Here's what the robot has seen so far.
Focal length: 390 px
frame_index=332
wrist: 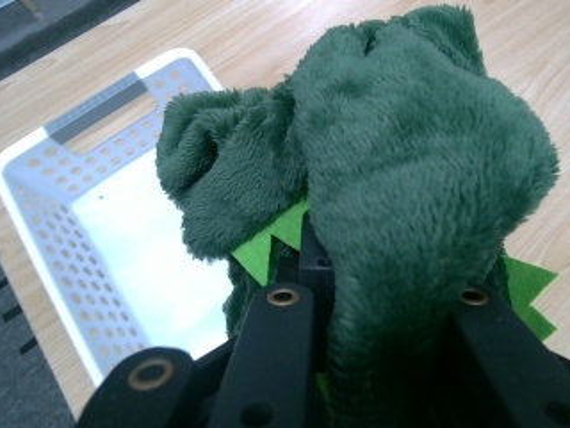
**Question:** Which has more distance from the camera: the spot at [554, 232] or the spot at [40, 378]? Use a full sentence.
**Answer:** Comparing how far the spot at [40, 378] and the spot at [554, 232] are from the camera, the farther is the spot at [40, 378].

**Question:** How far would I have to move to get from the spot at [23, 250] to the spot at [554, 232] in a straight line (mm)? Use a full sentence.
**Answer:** The spot at [23, 250] and the spot at [554, 232] sit about 455mm from each other.

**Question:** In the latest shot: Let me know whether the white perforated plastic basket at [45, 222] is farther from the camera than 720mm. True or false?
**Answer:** false

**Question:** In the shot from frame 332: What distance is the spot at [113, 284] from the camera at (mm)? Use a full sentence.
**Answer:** From where the picture was taken, the spot at [113, 284] is about 329mm away.

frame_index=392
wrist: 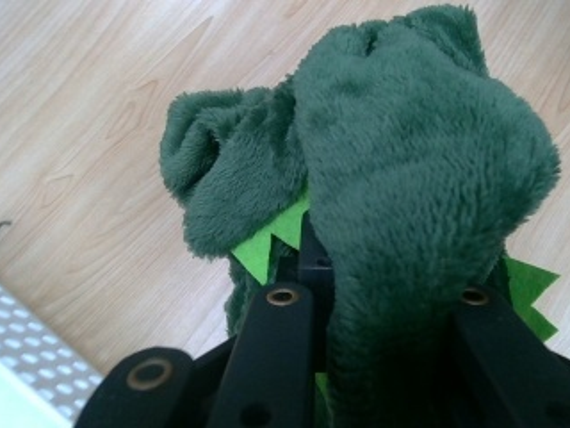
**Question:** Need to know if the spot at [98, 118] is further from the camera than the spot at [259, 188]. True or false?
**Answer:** true

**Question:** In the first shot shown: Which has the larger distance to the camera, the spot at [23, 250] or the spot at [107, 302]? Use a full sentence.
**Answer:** Of the spot at [23, 250] and the spot at [107, 302], the one sitting further away is the spot at [23, 250].

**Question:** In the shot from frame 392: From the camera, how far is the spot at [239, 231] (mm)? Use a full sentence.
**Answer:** The distance from the camera to the spot at [239, 231] comes out to 102mm.

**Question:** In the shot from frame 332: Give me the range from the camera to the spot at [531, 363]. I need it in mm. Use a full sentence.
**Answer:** Along the camera's viewing axis, the spot at [531, 363] is 52mm out.

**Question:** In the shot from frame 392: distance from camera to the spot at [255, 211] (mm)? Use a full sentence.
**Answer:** The picture puts the spot at [255, 211] at a depth of 101mm.

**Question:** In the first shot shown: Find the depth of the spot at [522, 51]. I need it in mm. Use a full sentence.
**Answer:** The depth of the spot at [522, 51] is 358mm.

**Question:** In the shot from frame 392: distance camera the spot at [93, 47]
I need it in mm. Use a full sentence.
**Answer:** The distance from the camera to the spot at [93, 47] comes out to 331mm.

